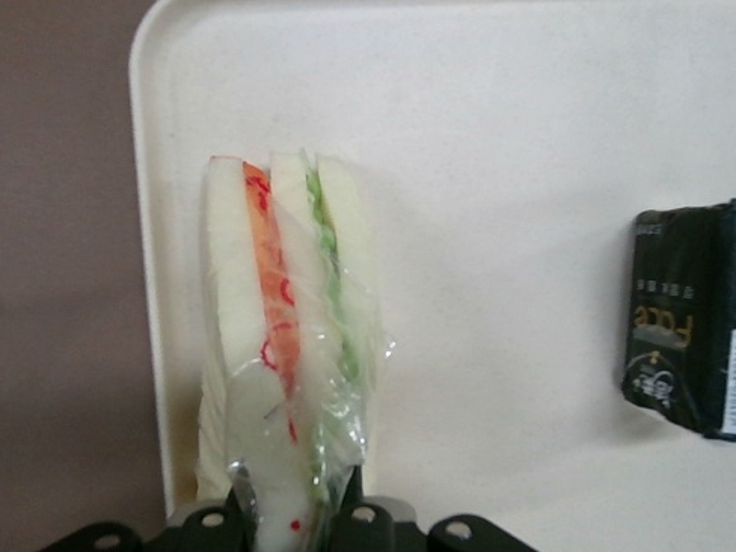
Measured point to point, the cream tray seen at (x=530, y=115) and the sandwich seen at (x=285, y=300) are 5 inches apart.
Weighing the spot at pixel (x=450, y=53) against the small black packet seen at (x=717, y=318) for camera distance, the nearer is the small black packet seen at (x=717, y=318).
Between the sandwich seen at (x=285, y=300) and the cream tray seen at (x=530, y=115), the more distant from the lens is the cream tray.
Between the small black packet seen at (x=717, y=318) and the spot at pixel (x=68, y=23), the distance is 10 inches.
The spot at pixel (x=382, y=50) is at a depth of 8 inches.
